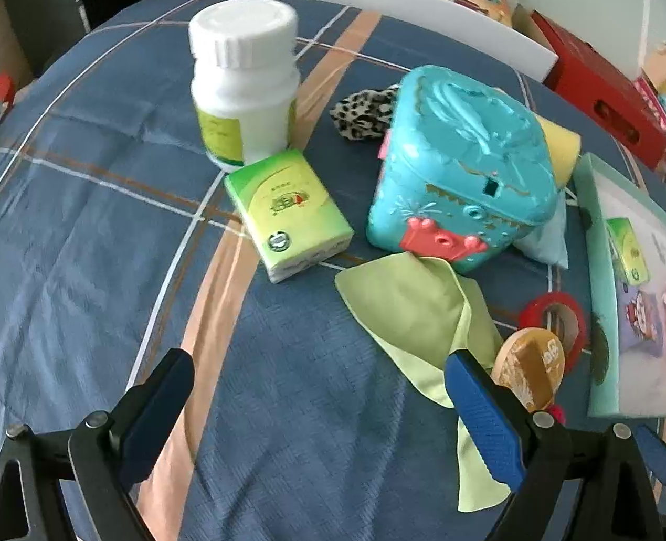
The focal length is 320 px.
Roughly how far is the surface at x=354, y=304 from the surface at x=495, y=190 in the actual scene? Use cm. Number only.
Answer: 8.8
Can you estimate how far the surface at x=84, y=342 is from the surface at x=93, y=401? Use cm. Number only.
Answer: 3.3
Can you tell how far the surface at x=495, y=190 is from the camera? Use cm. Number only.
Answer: 11.0
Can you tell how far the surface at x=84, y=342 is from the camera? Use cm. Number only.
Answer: 13.6
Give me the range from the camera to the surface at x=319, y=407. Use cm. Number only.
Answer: 14.6
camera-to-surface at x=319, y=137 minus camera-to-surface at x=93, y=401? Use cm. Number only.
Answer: 8.3
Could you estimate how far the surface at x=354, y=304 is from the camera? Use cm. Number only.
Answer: 16.3
